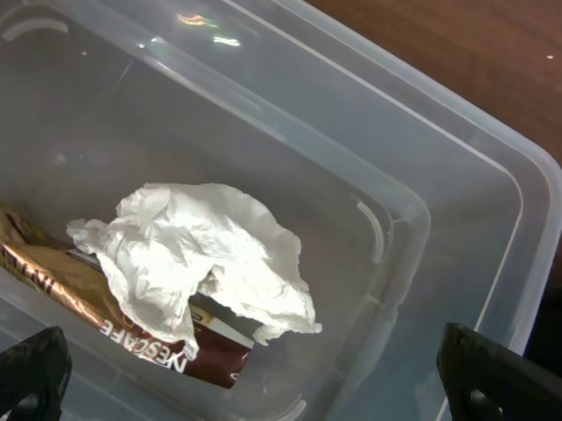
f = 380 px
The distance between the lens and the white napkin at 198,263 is 0.171 m.
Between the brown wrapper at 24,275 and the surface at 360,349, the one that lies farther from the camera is the surface at 360,349.
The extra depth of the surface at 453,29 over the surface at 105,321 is 0.114 m.
